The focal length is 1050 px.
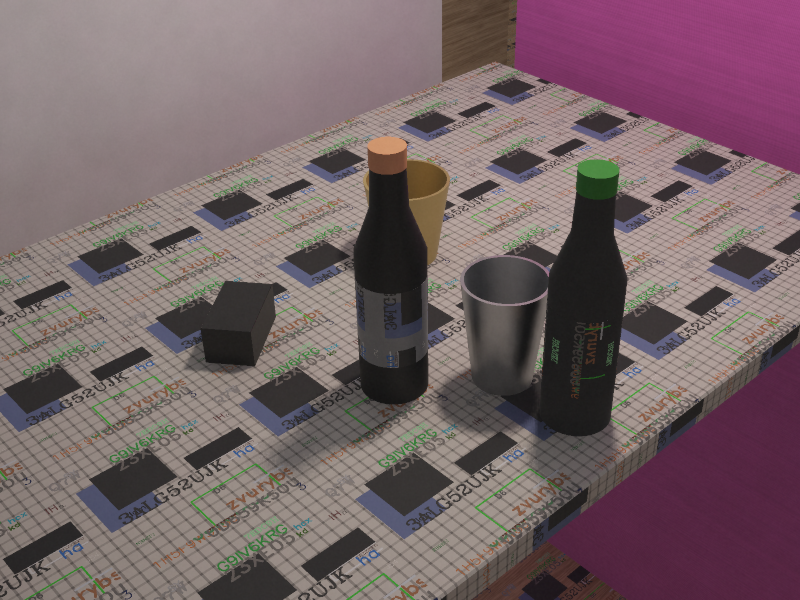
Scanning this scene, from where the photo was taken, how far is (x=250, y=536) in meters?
0.785

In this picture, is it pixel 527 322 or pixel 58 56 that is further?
pixel 58 56

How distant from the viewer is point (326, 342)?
98.1cm

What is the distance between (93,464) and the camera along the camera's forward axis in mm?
852

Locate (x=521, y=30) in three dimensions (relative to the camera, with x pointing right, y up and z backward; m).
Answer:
(0.178, 0.394, -1.542)

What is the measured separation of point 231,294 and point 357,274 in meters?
0.180

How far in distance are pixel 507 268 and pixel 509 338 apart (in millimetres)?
72

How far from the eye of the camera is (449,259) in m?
1.094

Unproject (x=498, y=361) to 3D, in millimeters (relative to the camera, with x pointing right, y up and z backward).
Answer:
(83, -52, -886)

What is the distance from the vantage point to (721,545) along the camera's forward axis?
65.47 inches

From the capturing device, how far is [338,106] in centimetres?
152.5

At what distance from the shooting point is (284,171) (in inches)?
49.70

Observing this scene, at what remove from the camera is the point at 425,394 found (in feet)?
3.005

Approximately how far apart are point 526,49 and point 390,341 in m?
0.816

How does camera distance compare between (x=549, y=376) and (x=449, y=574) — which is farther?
(x=549, y=376)

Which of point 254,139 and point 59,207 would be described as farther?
point 254,139

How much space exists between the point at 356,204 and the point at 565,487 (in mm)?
485
